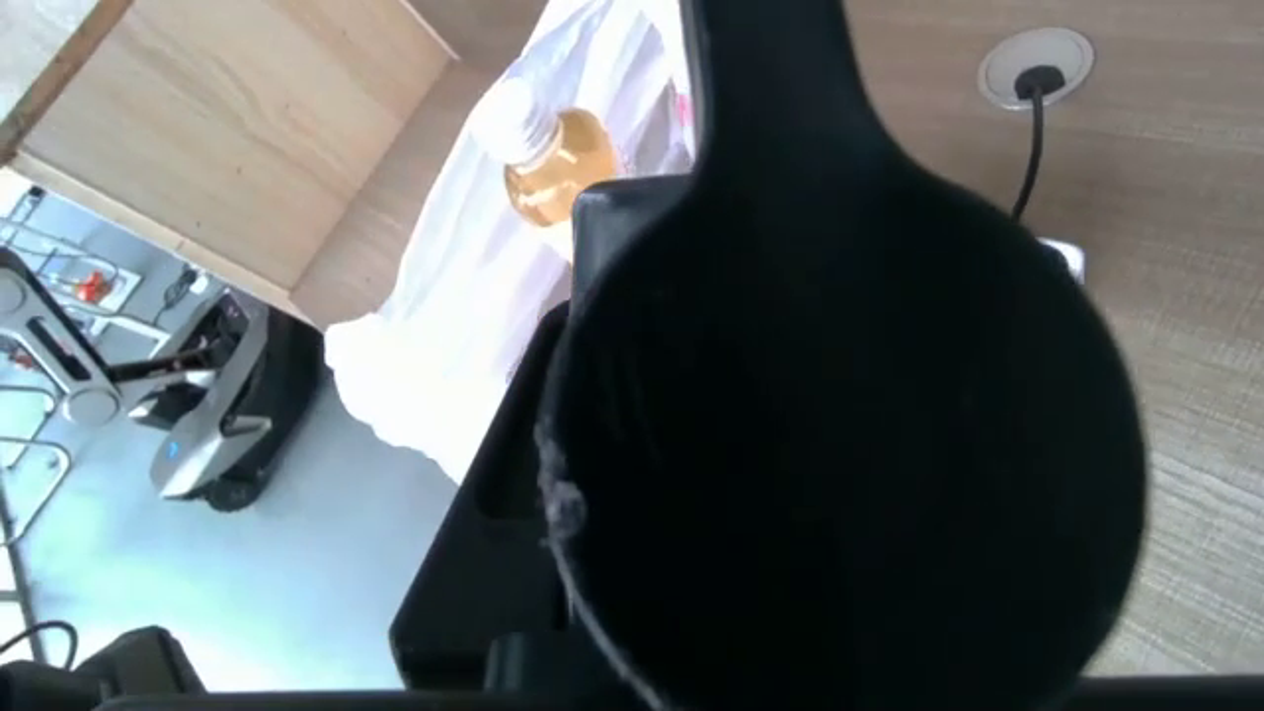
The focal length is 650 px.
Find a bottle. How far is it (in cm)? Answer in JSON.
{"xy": [550, 145], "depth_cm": 31.9}
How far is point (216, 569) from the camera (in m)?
1.64
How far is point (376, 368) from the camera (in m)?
0.34
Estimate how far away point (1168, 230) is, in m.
0.31
